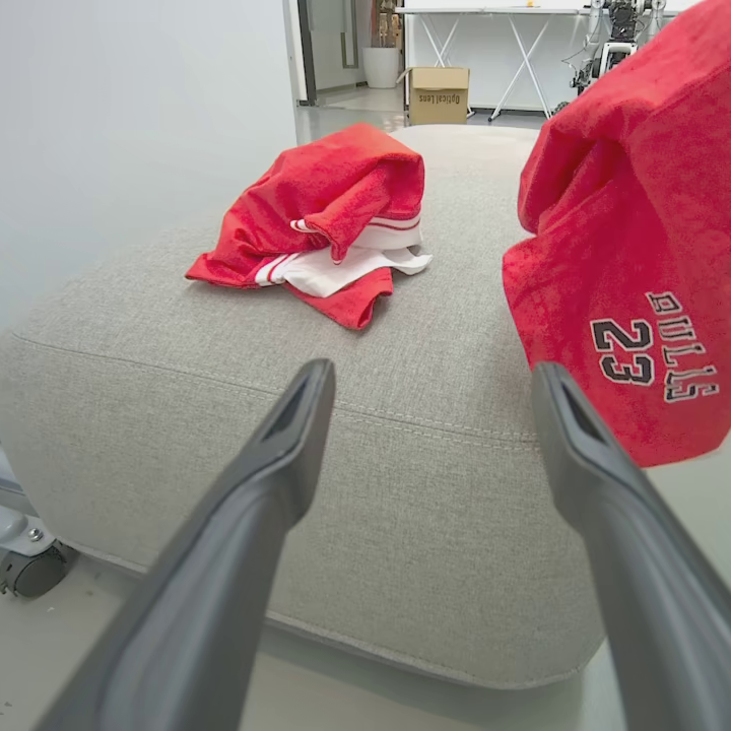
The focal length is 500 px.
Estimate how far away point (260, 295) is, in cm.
38.9
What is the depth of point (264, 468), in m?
0.074
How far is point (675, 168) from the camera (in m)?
0.184
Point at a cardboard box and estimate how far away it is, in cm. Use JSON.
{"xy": [438, 92], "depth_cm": 314.6}
